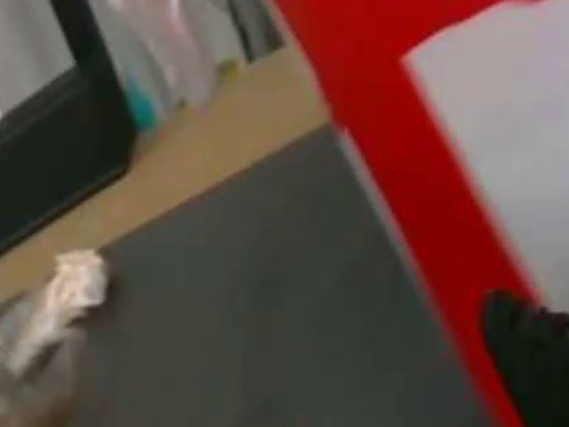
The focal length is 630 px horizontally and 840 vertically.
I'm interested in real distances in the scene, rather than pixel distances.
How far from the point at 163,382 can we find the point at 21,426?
9.6cm

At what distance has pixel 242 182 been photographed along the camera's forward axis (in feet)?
1.664

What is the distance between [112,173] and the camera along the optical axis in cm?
67.6

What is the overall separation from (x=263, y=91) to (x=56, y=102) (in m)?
0.214

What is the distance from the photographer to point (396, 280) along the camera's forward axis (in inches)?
13.47

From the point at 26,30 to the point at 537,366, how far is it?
0.960 m

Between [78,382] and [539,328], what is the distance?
0.332 metres

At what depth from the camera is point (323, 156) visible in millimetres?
486

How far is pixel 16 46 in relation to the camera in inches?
35.57

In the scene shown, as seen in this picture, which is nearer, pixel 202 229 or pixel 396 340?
pixel 396 340

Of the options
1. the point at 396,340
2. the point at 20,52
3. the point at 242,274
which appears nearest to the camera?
the point at 396,340

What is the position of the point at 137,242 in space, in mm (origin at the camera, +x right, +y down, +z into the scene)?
(-120, 18, 509)

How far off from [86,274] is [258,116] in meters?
0.223

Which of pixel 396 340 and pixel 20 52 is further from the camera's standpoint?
pixel 20 52

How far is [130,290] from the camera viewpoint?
1.490 ft

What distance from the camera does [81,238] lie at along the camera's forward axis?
23.49 inches

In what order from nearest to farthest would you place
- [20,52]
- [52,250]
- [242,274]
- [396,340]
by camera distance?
[396,340], [242,274], [52,250], [20,52]

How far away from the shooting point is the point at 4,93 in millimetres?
843

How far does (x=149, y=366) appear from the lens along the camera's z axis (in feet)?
1.223

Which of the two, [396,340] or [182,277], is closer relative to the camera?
[396,340]

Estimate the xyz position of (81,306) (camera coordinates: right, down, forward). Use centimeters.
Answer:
(-14.9, 5.1, 44.8)

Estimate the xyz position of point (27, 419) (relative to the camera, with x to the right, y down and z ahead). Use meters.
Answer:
(-0.158, 0.095, 0.366)

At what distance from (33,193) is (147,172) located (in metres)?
0.138
